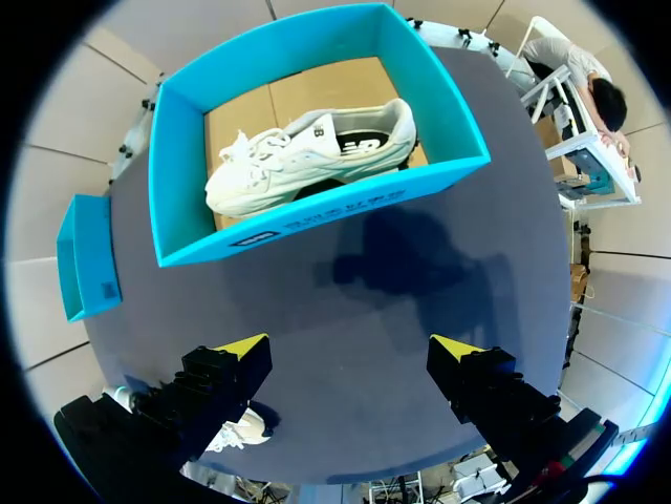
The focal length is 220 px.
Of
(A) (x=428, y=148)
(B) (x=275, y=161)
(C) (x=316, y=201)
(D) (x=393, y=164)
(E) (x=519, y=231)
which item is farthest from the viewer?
(E) (x=519, y=231)

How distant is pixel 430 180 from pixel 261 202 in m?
0.198

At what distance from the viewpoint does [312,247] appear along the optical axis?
31.6 cm

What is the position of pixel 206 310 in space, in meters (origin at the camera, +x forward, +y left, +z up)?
(0.328, 0.258, -0.093)

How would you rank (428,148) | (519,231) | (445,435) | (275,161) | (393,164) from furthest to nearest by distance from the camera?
1. (445,435)
2. (519,231)
3. (428,148)
4. (393,164)
5. (275,161)

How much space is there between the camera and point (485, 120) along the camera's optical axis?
296 mm

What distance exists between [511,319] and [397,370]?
0.763 ft

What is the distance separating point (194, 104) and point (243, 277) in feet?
1.119

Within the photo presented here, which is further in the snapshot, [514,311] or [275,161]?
[514,311]

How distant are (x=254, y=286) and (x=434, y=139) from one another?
0.344 metres

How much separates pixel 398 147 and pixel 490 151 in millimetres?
228

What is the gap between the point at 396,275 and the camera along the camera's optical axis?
0.318 m

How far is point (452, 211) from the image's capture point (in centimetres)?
30.9

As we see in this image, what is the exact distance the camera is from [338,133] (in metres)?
0.259

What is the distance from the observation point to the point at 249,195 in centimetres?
24.5

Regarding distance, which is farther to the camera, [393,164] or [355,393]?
[355,393]

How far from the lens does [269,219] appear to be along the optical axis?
0.179m

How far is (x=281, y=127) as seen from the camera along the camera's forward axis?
0.303 meters

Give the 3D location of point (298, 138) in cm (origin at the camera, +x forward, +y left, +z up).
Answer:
(20.5, 5.5, 12.8)

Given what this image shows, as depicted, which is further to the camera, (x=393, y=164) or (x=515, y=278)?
(x=515, y=278)

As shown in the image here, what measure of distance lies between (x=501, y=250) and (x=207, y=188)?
46.8 cm

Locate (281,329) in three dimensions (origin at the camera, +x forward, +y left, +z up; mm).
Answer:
(327, 109, -112)

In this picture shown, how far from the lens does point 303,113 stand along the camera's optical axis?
0.300 meters
